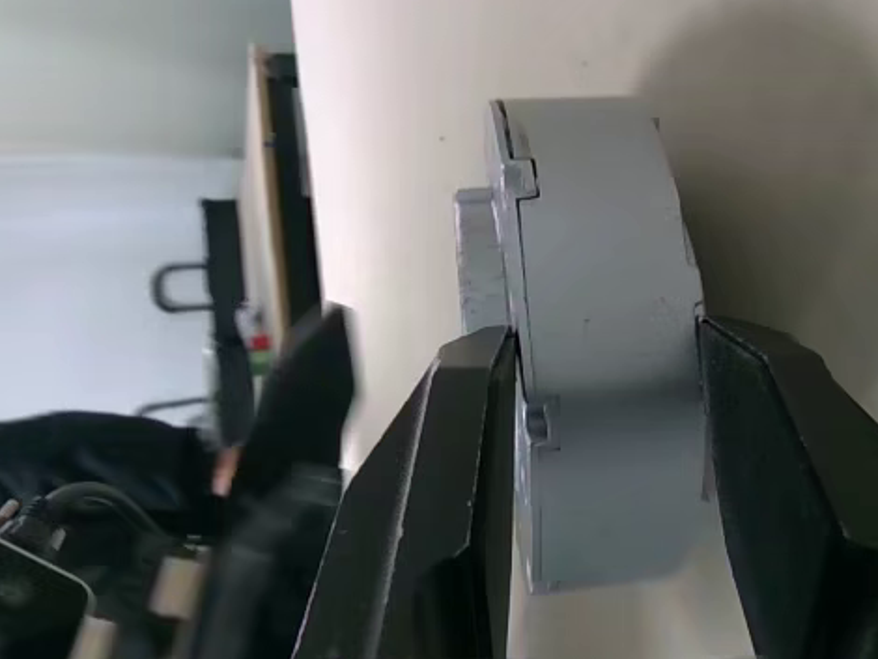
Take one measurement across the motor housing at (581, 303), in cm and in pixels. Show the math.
True size ≈ 7.3 cm
Endpoints: (554, 100), (618, 581)
Apparent size = √((618 − 554)² + (581 − 100)²) = 485 px
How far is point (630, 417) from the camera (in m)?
0.096
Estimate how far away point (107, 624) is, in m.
0.183
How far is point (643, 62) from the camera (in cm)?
14.6
